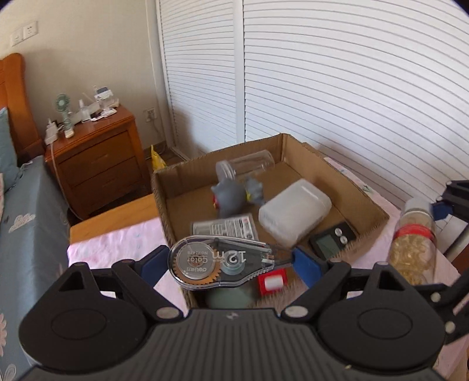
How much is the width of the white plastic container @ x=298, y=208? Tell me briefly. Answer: The span of the white plastic container @ x=298, y=208 from edge to edge is 0.064 m.
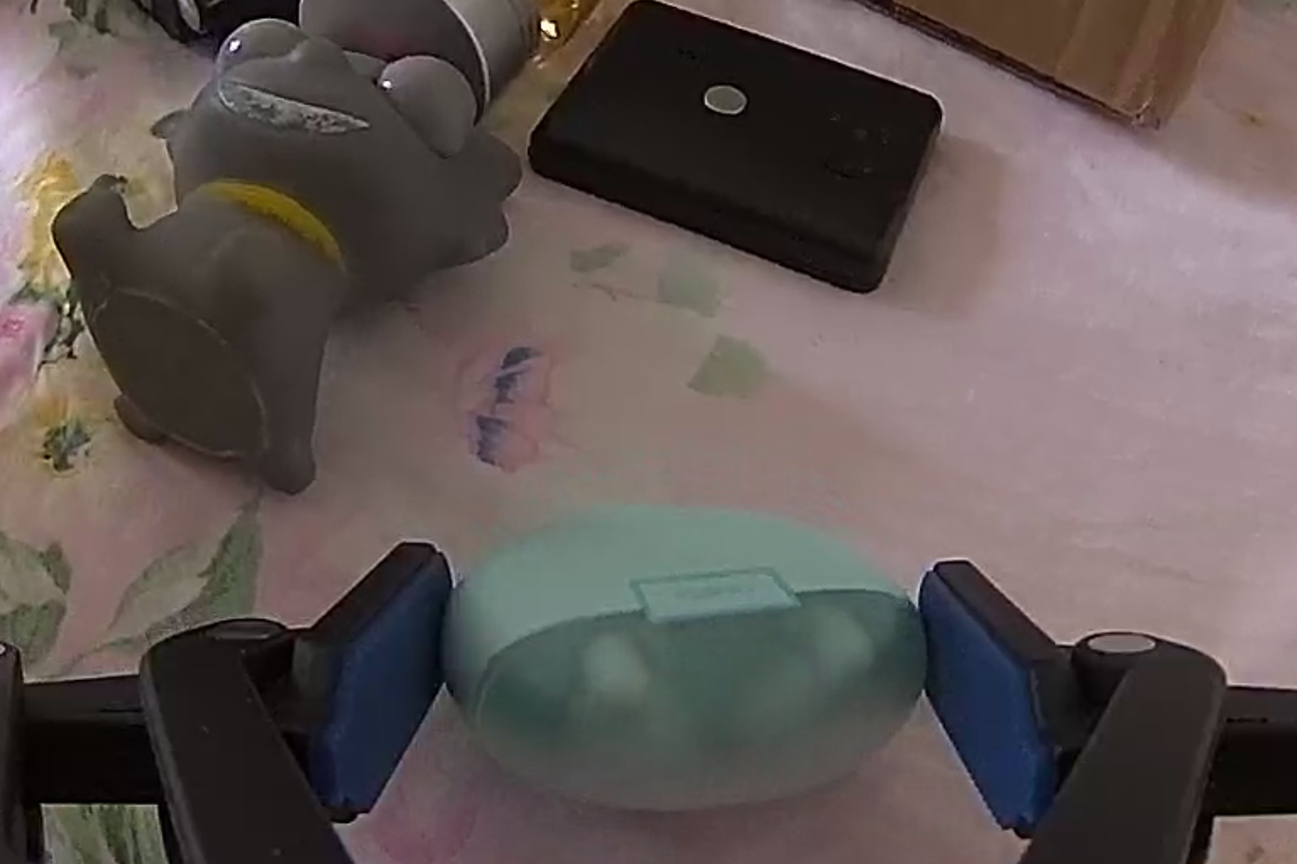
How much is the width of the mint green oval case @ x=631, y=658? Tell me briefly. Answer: The span of the mint green oval case @ x=631, y=658 from edge to edge is 0.031 m.
